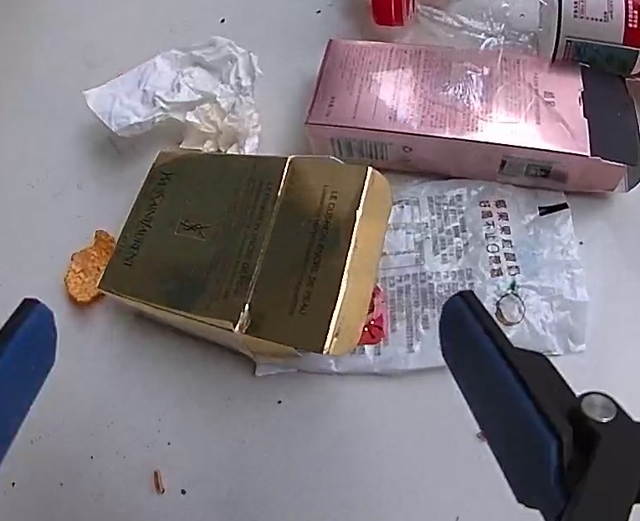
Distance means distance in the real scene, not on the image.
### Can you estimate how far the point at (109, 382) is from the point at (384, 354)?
13.3cm

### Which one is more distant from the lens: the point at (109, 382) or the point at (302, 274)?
The point at (109, 382)

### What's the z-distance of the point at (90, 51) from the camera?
31.8cm

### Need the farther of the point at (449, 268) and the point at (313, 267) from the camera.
The point at (449, 268)

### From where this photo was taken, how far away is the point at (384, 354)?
21.5cm

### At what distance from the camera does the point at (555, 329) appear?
20.8cm

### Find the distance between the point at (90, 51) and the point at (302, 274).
25.3cm

